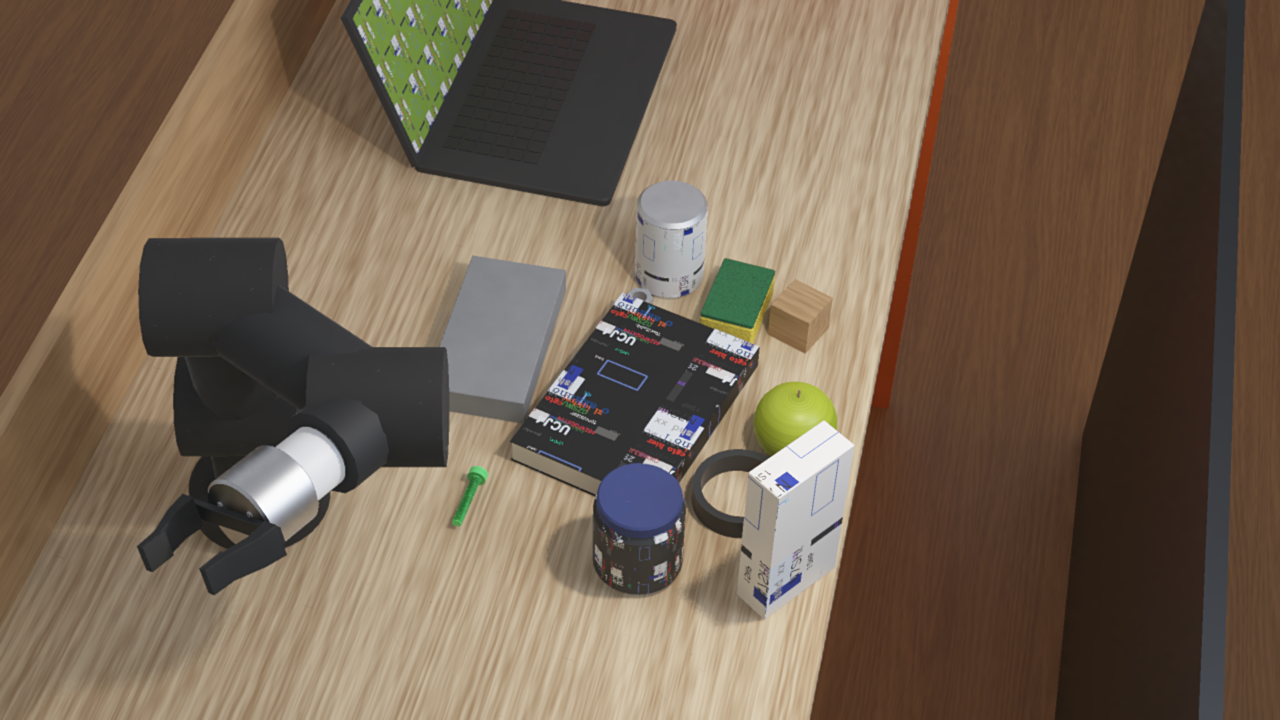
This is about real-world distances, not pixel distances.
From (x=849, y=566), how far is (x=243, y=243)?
1.561 metres

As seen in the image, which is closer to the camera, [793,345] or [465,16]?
[793,345]

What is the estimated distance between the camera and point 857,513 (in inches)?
122.60

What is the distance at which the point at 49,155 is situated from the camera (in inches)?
142.86

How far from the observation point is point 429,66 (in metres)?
2.307

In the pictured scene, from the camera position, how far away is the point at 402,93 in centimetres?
224.6

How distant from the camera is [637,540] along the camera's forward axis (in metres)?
1.829

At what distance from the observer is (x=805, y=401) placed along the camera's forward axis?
1.959m

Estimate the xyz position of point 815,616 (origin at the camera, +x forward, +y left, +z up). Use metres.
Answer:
(1.880, -0.164, -0.240)

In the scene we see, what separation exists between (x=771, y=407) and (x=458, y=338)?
1.109 feet

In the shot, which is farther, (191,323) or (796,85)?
(796,85)

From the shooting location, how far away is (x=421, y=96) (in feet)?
7.502

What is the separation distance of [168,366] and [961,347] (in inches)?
64.60

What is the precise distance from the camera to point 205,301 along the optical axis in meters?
1.658

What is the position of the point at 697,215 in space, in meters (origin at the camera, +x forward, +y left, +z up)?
(2.085, -0.060, 0.150)

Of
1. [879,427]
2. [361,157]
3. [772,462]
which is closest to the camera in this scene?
[772,462]

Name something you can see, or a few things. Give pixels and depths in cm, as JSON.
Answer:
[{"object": "sponge", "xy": [738, 299], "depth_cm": 210.7}, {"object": "block", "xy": [800, 316], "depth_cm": 207.8}]

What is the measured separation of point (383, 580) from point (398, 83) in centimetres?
61.9
